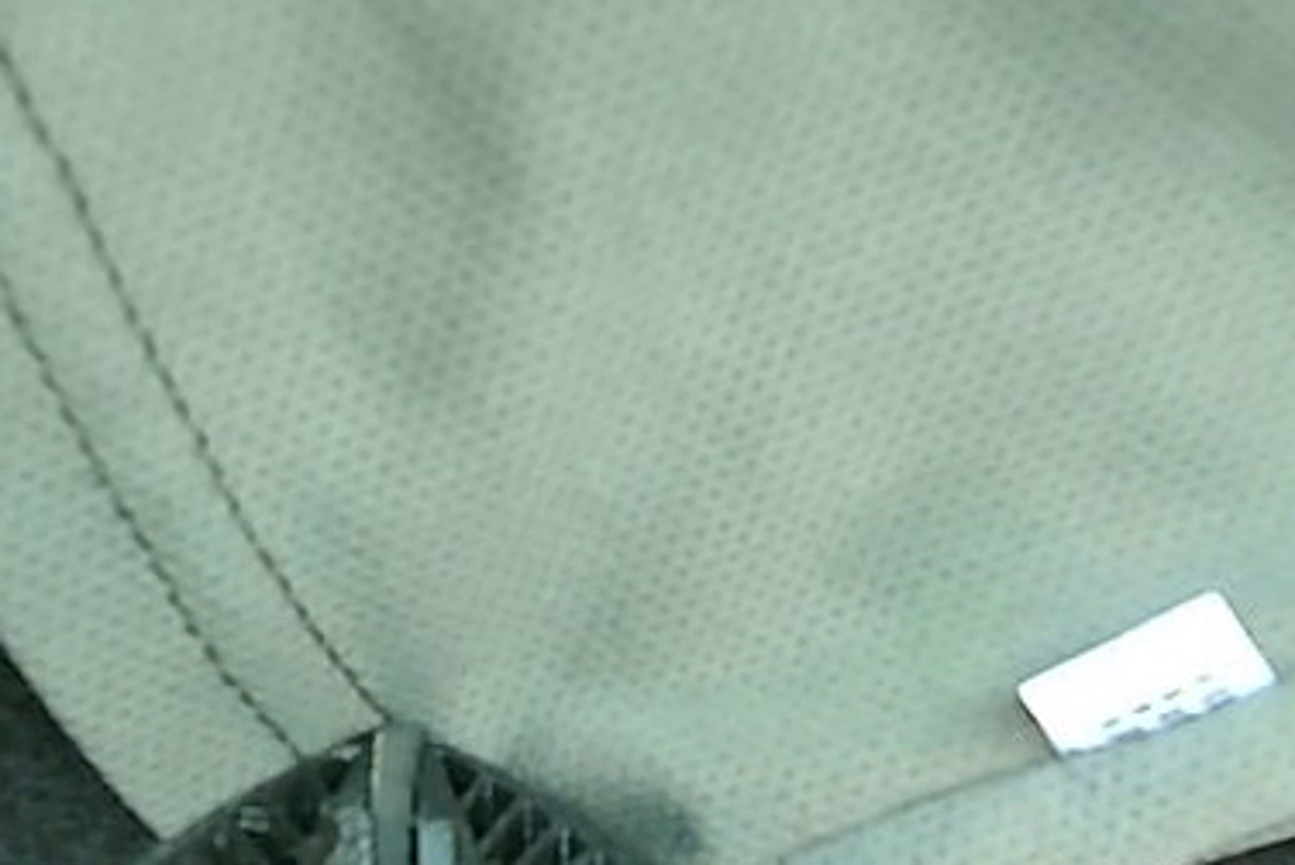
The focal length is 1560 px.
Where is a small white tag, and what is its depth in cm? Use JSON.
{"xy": [1186, 659], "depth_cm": 14.9}
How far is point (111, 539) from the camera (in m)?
0.140
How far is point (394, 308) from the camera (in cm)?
14.0
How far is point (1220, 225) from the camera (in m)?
0.144
